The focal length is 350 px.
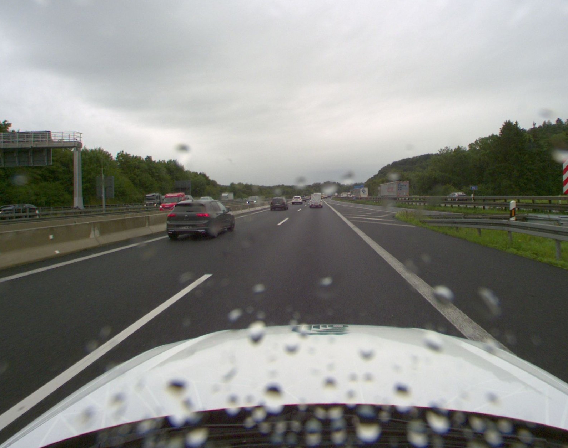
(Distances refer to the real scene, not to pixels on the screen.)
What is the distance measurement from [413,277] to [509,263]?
110 inches

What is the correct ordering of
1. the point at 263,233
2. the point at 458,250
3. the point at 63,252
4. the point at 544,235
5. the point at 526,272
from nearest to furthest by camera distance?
the point at 526,272, the point at 544,235, the point at 458,250, the point at 63,252, the point at 263,233

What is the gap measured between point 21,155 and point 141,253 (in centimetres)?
3700

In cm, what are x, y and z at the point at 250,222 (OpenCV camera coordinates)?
(-188, -17, 2116)

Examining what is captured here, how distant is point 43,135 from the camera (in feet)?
123

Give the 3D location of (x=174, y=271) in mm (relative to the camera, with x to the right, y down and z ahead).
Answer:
(-2249, 946, 7632)

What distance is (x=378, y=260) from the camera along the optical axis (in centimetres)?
798

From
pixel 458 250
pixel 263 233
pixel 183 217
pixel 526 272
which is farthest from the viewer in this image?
pixel 263 233

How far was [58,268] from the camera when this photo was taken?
8200 millimetres

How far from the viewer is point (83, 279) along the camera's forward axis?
23.4ft

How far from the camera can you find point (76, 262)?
9.01 meters

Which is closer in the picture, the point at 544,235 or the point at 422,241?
the point at 544,235

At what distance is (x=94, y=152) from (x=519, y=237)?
7337 centimetres

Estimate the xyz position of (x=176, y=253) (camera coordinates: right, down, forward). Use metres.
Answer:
(-2.85, 0.75, 9.87)

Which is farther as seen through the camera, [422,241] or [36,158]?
[36,158]

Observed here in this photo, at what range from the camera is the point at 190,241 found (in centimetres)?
1263

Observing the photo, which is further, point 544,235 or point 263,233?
point 263,233

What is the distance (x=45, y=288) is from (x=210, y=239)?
6.50 metres

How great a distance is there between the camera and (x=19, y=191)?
53165 millimetres

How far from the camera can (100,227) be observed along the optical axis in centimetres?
1208

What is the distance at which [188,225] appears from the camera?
11887 millimetres

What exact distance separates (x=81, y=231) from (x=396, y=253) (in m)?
9.33

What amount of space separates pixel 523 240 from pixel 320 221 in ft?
40.0
